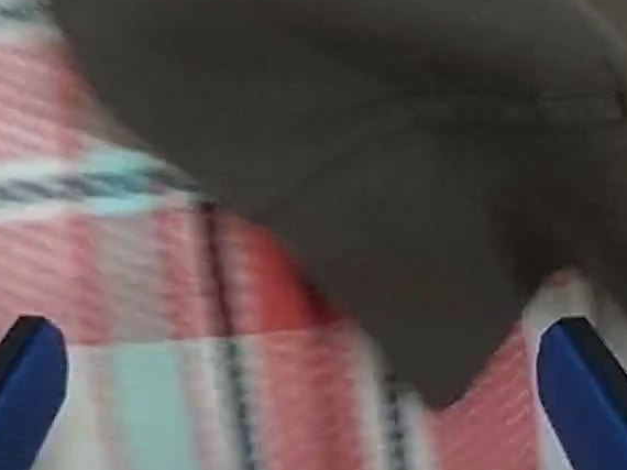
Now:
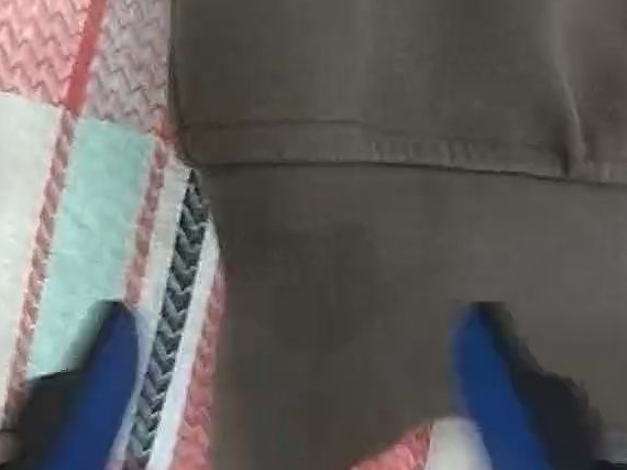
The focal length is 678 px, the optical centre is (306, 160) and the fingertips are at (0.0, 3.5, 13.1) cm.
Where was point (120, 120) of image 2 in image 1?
[138, 337]
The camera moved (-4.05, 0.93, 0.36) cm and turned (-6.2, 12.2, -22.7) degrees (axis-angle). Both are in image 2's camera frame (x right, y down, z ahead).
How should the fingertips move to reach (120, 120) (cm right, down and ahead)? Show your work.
Match in image 1: (138, 337)
Lens distortion: small
With the camera's turn undone = (138, 337) rotated by (6.2, -12.2, 22.7) degrees = (-65, 161)
Shift in x = -65 - 120 = -185 px
Pixels from centre = -65 - 306 = -371 px
Depth = (focal length * move right - pixels from centre * move ahead) / shift = (678 * (-4.05) - (-371) * 0.36) / (-185) = (-2745.9 - (-133.56)) / (-185) = -2612.34 / (-185) = 14.1 cm
Right of the camera = (x - centre x) * depth / focal length = (120 - 306) * 14.1 / 678 = -3.9 cm
Down from the camera = (y - centre y) * depth / focal length = (120 - 160) * 14.1 / 678 = -0.8 cm
Offset = (right, down, depth) - fingertips = (-3.9, -0.8, 14.1) - (0.0, 3.5, 13.1) = (-3.9, -4.3, 1.0) cm
Between the fingers? no
